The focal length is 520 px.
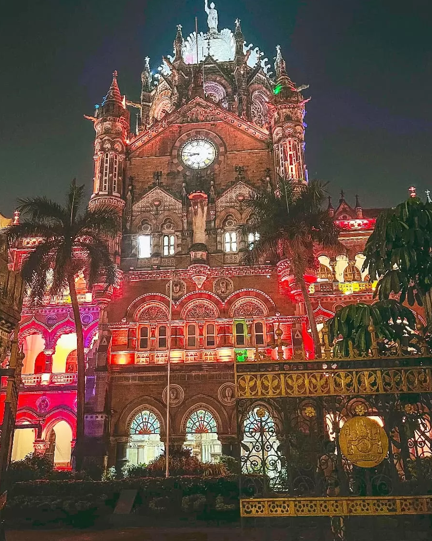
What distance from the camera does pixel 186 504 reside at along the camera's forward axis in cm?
1709

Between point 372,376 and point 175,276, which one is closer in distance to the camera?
point 372,376

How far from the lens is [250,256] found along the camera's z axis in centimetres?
2695

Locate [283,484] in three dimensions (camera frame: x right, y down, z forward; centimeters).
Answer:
(109, 345, 850)

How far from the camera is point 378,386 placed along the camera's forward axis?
302 inches

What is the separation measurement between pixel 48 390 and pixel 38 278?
7.86m

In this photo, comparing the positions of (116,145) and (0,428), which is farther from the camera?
(116,145)

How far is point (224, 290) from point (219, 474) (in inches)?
468

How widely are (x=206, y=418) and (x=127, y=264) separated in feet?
34.7

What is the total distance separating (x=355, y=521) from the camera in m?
10.3

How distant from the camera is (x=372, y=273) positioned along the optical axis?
37.8ft

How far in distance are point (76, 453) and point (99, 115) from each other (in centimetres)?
2301

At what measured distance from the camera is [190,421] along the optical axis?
28111 mm

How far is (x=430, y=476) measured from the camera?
7.58m

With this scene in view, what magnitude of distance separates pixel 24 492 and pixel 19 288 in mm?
13713

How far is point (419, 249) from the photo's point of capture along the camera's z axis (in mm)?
10261

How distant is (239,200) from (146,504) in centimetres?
2030

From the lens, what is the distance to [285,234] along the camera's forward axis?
26.5 meters

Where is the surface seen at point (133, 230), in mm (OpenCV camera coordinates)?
(-5367, -2589, 33459)

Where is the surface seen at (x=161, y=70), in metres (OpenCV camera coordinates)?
(-6.10, -22.50, 58.06)

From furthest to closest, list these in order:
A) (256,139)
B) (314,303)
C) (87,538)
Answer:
(256,139), (314,303), (87,538)

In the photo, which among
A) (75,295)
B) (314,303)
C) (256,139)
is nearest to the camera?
(75,295)

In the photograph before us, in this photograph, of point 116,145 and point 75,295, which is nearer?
point 75,295
